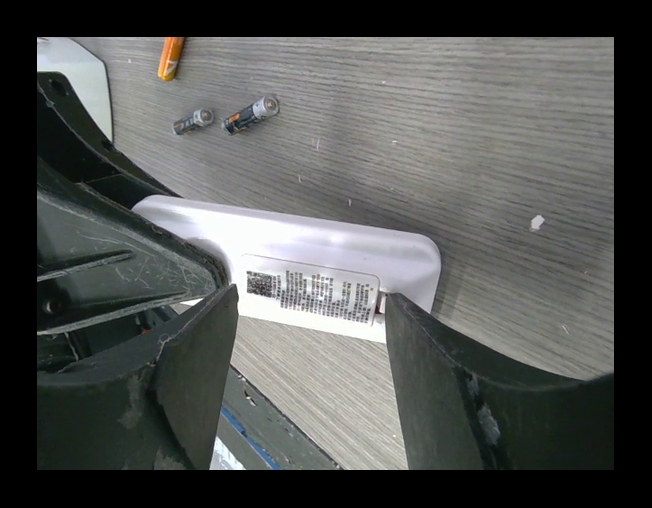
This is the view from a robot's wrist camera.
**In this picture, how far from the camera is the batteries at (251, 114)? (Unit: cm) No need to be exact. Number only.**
20

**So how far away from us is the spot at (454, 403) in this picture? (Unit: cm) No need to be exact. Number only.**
8

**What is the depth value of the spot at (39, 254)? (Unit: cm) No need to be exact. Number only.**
15

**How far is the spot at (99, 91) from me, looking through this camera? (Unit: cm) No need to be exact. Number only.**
34

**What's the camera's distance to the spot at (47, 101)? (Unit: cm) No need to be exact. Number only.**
17

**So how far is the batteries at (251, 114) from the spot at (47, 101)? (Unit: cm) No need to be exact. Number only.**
9

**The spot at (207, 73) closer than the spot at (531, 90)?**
no

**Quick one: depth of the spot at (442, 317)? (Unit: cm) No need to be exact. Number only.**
16

